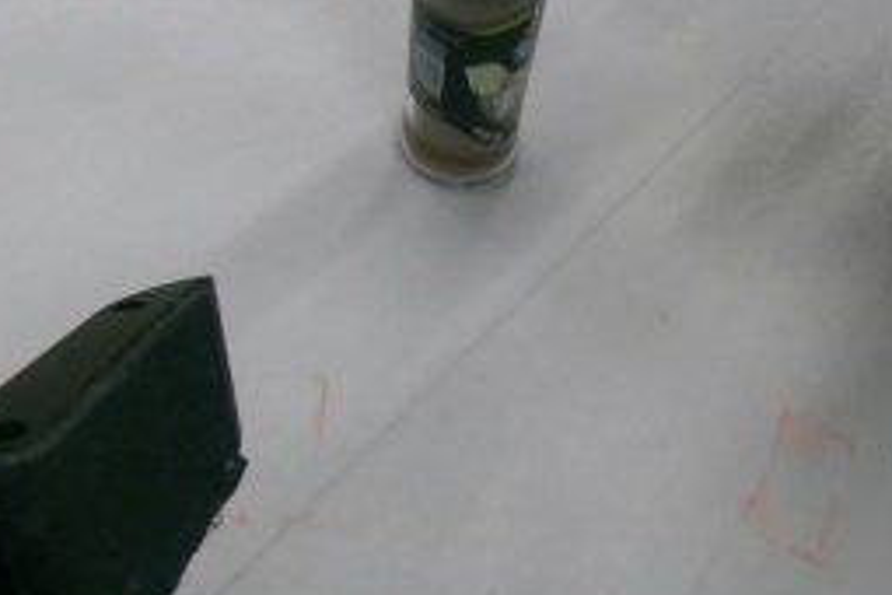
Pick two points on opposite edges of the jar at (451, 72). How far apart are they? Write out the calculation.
Actual span ≈ 3.3 cm
Endpoints: (411, 69), (526, 78)
Apparent span = √((526 - 411)² + (78 - 69)²) = 115 px
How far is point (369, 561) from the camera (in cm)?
19.4
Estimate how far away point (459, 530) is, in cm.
20.2
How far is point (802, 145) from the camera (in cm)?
29.6
